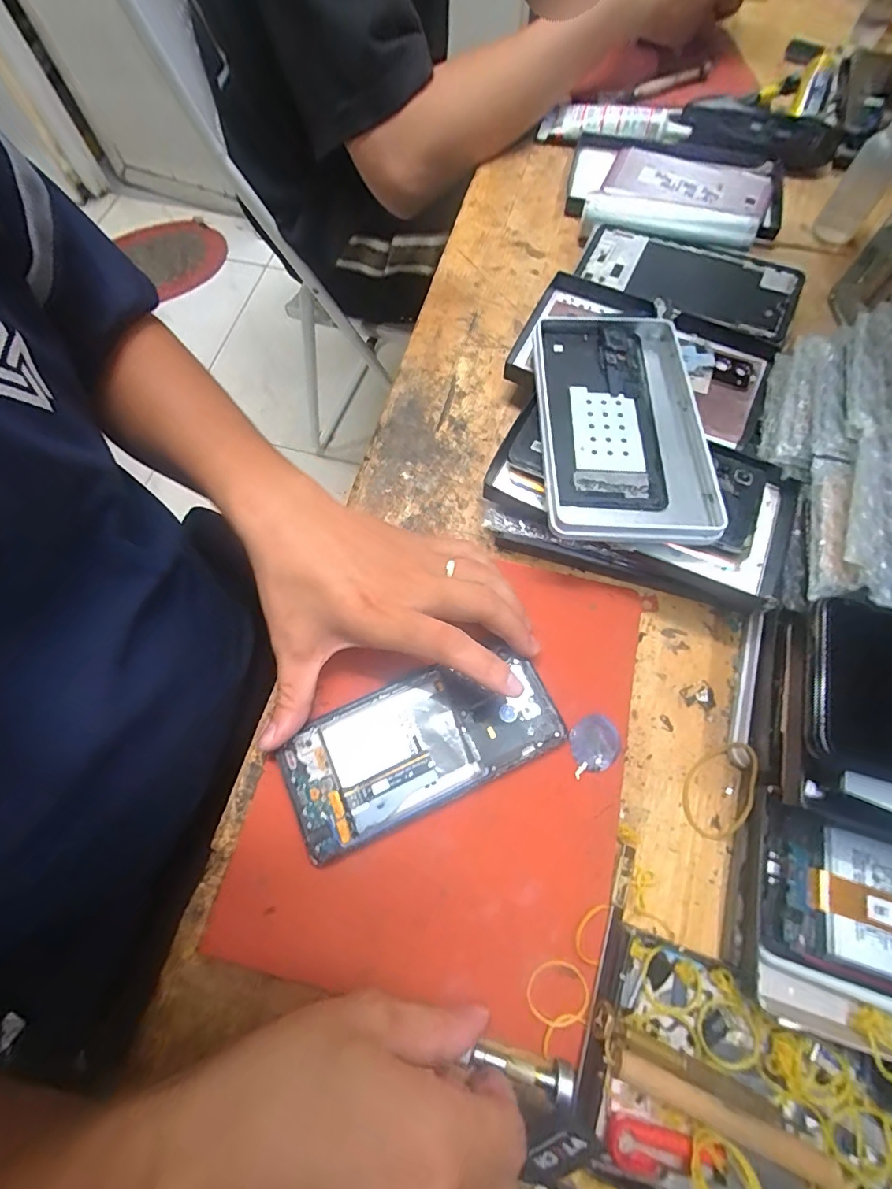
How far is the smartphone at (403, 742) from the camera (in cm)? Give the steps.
Edges: (292, 806), (542, 682)
Real size across the line of sight ≈ 16.1 cm
Size in the image = √((542 - 292)² + (806 - 682)²) = 279 px
Focal length ≈ 480 px
Distance from the camera = focal length × real size / size in the image = 480 × 16.1 / 279 = 27.7 cm
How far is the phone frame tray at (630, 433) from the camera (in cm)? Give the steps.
Edges: (629, 317), (629, 546)
Real size across the line of sight ≈ 14.9 cm
Size in the image = 546 - 317 = 229 px
Distance from the camera = focal length × real size / size in the image = 480 × 14.9 / 229 = 31.2 cm
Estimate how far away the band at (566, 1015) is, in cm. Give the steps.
Edges: (557, 958), (557, 1029)
Real size across the line of sight ≈ 3.5 cm
Size in the image = 1029 - 958 = 71 px
Distance from the camera = focal length × real size / size in the image = 480 × 3.5 / 71 = 23.7 cm
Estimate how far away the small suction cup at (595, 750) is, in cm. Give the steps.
Edges: (595, 713), (595, 773)
Real size across the line of sight ≈ 3.5 cm
Size in the image = 773 - 713 = 60 px
Distance from the camera = focal length × real size / size in the image = 480 × 3.5 / 60 = 28.0 cm
